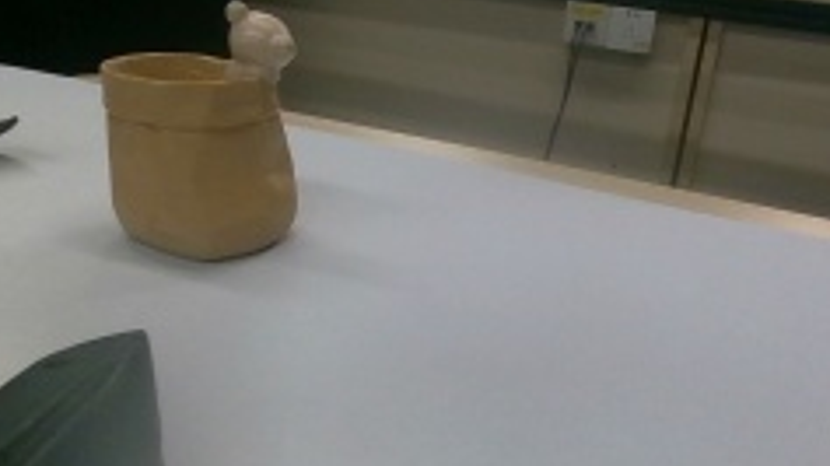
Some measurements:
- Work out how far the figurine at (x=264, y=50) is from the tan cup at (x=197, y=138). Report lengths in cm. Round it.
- Around 5 centimeters.
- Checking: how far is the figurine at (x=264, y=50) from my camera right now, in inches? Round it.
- Estimated at 13 inches.
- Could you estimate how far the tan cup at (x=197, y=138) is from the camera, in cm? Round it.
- Maybe 32 centimeters.
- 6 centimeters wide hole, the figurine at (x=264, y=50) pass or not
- yes
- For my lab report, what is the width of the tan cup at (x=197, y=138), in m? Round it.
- About 0.08 meters across.
